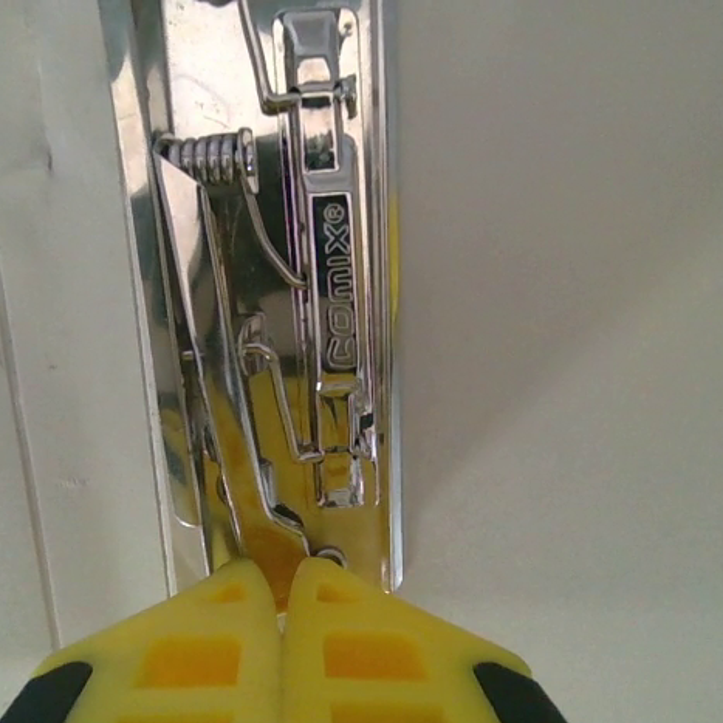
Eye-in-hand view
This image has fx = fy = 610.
Find the gripper displacement, left-right and up-down in the camera view, that aligns it with the metal clip at pixel x=318, y=311.
Options: 0.5 centimeters right, then 4.4 centimeters down | 0.5 centimeters right, then 4.4 centimeters up
Answer: 0.5 centimeters right, then 4.4 centimeters up
Work out how far the metal clip at pixel x=318, y=311 is from the camera's viewpoint.
Options: 8.2 centimeters | 16.6 centimeters
Answer: 8.2 centimeters
